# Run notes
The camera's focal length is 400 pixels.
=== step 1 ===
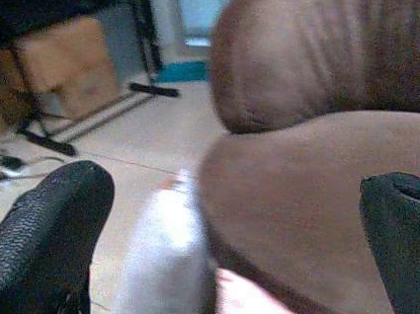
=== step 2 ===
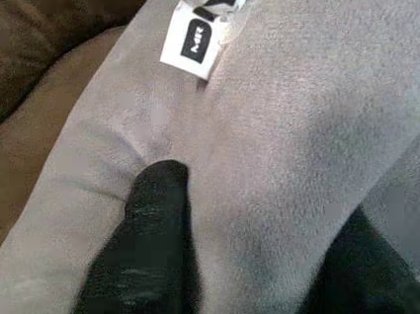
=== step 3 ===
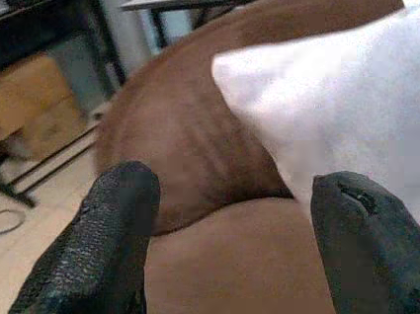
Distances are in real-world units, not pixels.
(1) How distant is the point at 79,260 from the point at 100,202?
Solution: 1.5 cm
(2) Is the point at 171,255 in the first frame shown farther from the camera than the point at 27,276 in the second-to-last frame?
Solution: Yes
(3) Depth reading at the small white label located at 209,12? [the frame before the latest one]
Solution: 9.4 cm
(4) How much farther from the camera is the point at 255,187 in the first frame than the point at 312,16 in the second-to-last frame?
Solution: 58.2 cm
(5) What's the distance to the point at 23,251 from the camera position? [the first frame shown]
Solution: 6.3 cm
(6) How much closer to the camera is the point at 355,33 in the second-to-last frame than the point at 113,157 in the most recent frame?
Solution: 66.9 cm
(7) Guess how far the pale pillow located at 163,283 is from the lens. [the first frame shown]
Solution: 65.1 cm
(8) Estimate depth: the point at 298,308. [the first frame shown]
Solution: 53.8 cm
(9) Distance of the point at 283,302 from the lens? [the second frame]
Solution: 6.4 cm
